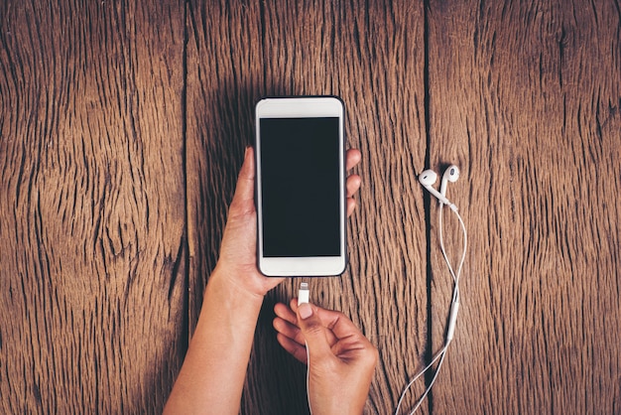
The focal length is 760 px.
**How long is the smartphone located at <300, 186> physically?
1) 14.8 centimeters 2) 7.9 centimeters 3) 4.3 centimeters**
1

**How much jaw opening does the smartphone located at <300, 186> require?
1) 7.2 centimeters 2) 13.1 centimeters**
1

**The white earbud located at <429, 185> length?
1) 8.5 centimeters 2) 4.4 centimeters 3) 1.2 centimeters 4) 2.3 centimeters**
2

